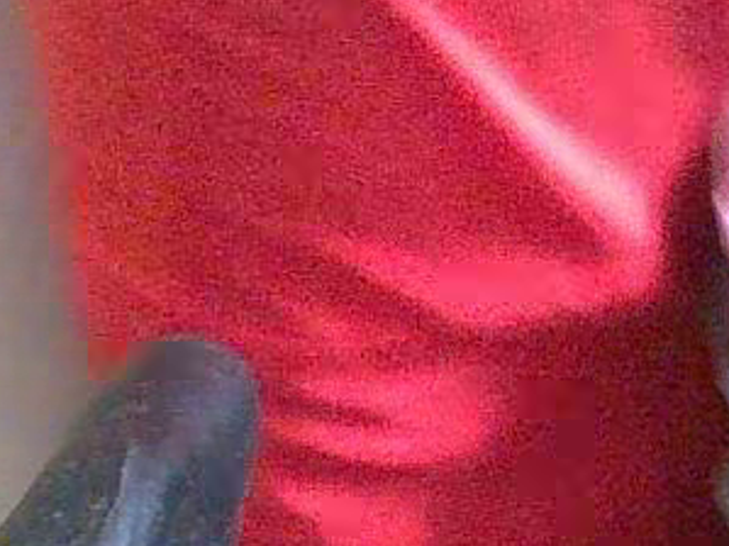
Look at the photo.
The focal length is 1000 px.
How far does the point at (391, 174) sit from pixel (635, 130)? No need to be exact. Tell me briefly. Straight-line distance, pixel (635, 130) to the point at (391, 174): 0.13 metres.
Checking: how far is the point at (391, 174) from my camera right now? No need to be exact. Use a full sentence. The depth of the point at (391, 174) is 0.34 metres.
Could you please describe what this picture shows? It is a blurry close-up of creased red fabric with a dark, rounded gripper finger at the lower left and a strip of plain greyish background along the left edge.
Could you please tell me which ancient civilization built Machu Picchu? The Inca
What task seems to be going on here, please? The gripper seems to be handling or grasping a piece of red fabric.
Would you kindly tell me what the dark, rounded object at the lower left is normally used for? It looks like a gripper finger, which is normally used for grasping and holding things.
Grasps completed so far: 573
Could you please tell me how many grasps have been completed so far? 573 grasps
